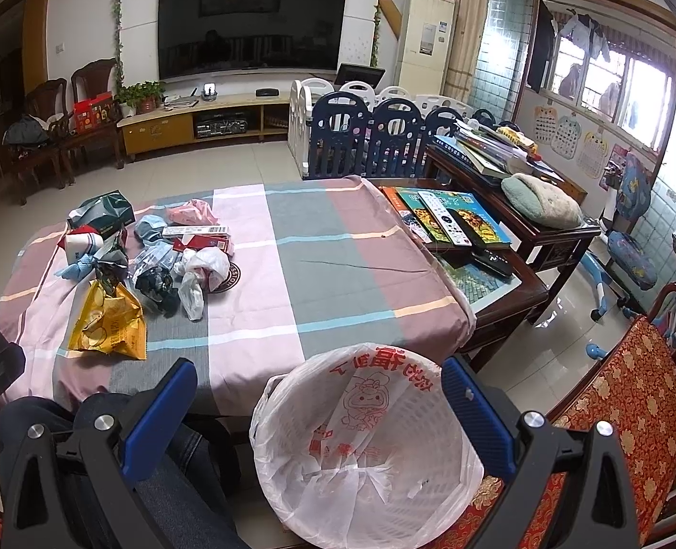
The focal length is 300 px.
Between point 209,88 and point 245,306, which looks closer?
point 245,306

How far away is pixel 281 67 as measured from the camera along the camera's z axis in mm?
2169

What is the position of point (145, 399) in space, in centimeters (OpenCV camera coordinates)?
(-6.4, 4.2, 7.6)

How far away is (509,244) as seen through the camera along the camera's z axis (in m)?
0.643

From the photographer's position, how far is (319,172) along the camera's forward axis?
5.828ft

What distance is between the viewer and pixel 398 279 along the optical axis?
51.8cm

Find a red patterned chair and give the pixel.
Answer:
(631, 410)

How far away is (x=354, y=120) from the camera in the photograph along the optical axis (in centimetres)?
157.5

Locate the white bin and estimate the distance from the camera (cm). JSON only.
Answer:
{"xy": [373, 457], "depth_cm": 45.2}

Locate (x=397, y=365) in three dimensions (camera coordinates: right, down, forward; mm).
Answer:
(85, 128, 396)

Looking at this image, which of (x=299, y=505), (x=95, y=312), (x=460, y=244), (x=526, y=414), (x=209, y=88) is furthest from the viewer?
(x=209, y=88)

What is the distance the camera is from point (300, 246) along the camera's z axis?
55.4 centimetres

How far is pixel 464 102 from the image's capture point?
2.419 m

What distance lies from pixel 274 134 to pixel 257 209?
81.06 inches

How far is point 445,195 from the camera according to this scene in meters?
0.749

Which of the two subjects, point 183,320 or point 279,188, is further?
point 279,188

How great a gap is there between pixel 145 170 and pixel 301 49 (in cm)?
173.2

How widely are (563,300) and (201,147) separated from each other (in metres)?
2.836

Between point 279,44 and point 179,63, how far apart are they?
0.914 m
